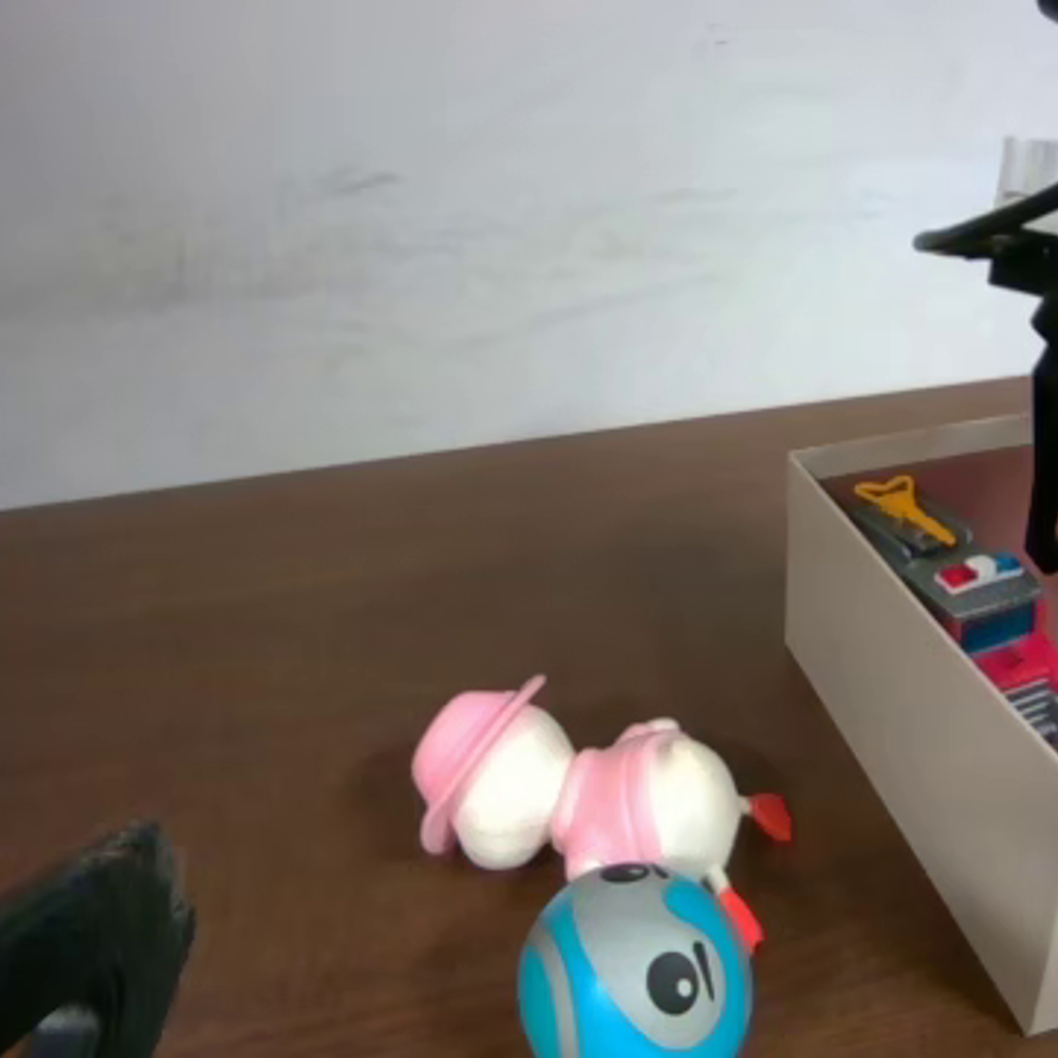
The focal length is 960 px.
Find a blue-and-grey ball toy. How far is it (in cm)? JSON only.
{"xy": [633, 956], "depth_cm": 22.0}
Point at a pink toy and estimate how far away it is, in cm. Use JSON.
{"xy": [633, 803], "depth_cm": 28.4}
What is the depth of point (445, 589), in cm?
47.8
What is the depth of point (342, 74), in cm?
51.7
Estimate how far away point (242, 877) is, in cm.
32.1
